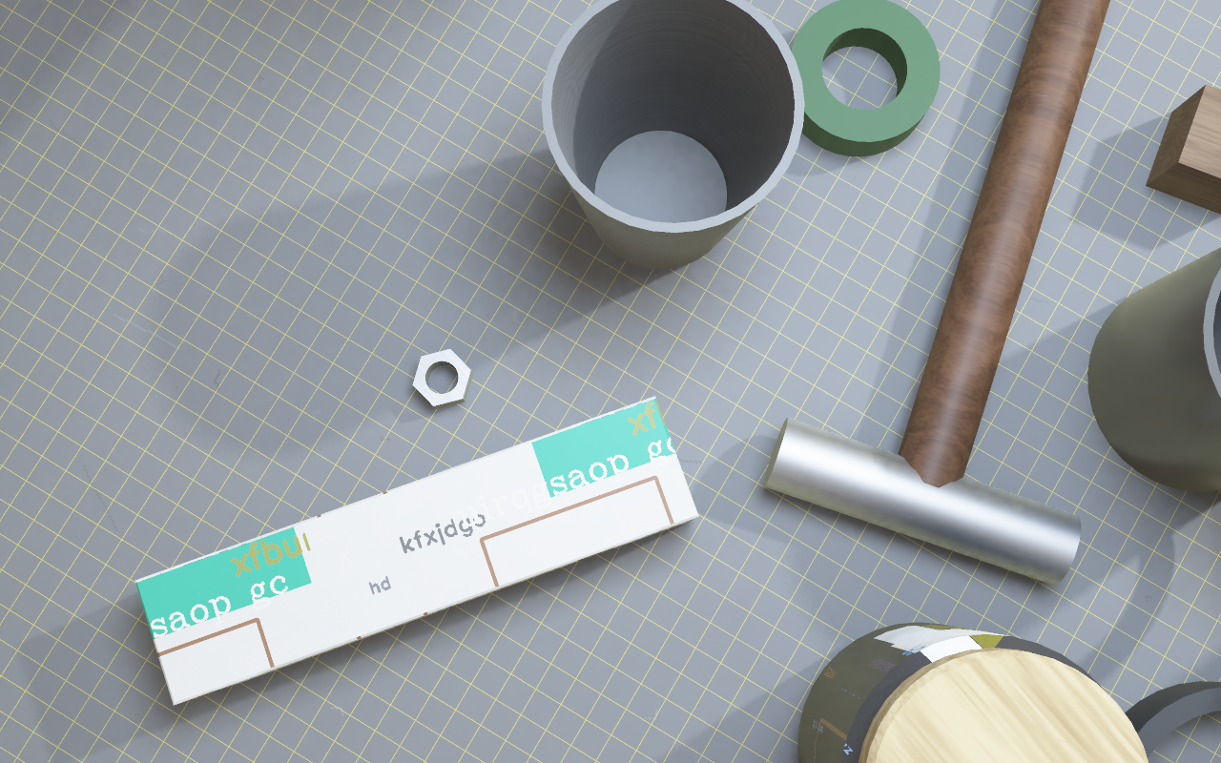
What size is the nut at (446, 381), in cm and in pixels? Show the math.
Real size ~ 2.3 cm
Endpoints: (421, 356), (465, 400)
Size in the image = sqrt((465 - 421)**2 + (400 - 356)**2) = 62 px
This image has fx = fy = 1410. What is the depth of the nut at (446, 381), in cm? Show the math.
Distance from the camera = focal length * real size / size in the image = 1410 * 2.3 / 62 = 52.3 cm
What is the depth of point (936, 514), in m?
0.50
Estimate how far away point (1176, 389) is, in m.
0.45
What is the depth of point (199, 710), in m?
0.51
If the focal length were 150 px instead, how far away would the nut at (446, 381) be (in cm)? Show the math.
Distance from the camera = focal length * real size / size in the image = 150 * 2.3 / 62 = 5.6 cm
